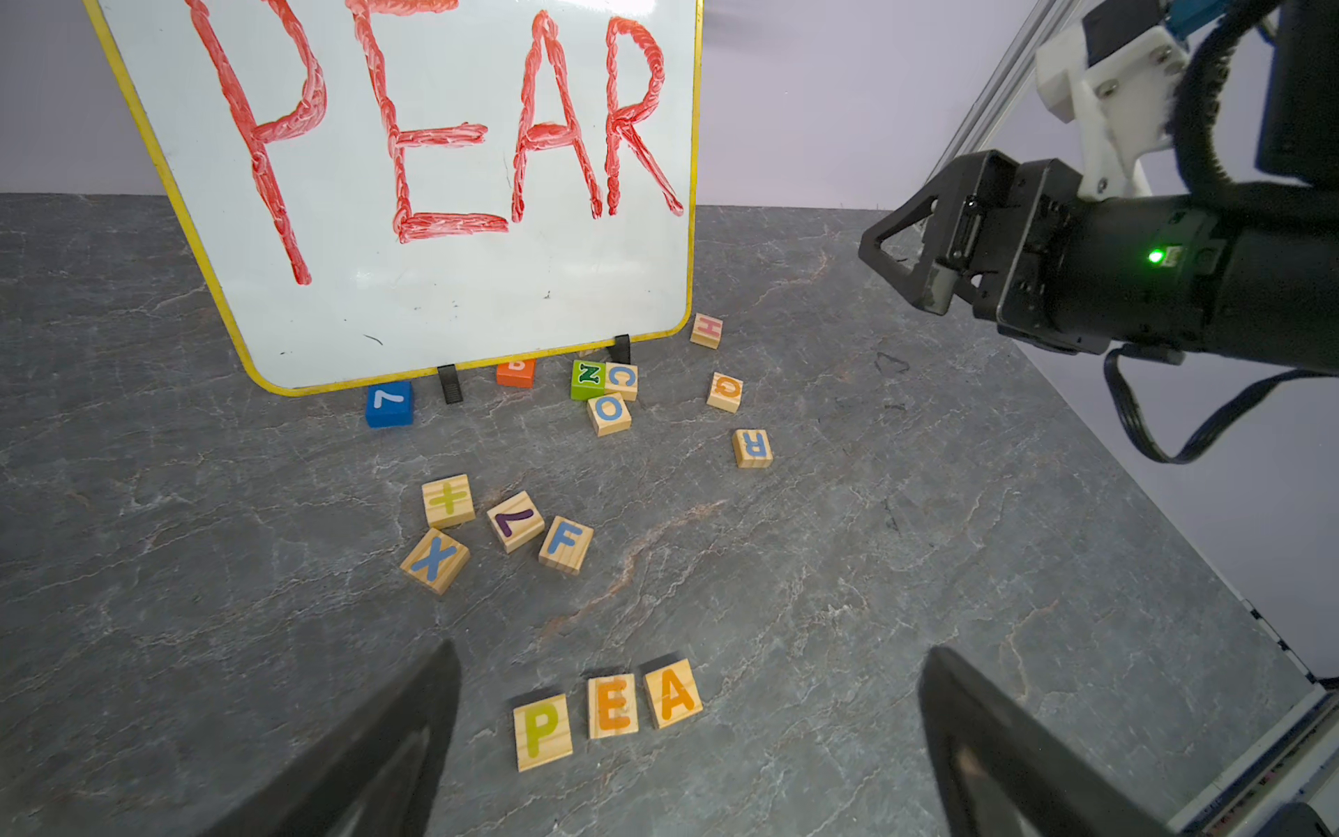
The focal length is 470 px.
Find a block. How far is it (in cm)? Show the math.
Position in the image: (541, 719)
Opposite edges: (515, 737), (569, 729)
Apparent span = √((569 - 515)² + (737 - 729)²) = 55 px
True span ≈ 3.0 cm
Distance = focal length · true span / apparent span = 470 · 3.0 / 55 = 25.6 cm
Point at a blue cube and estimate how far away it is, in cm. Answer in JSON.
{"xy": [388, 396], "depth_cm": 36.8}
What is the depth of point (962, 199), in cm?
20.8
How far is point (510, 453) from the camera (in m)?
0.380
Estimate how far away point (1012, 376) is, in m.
0.598
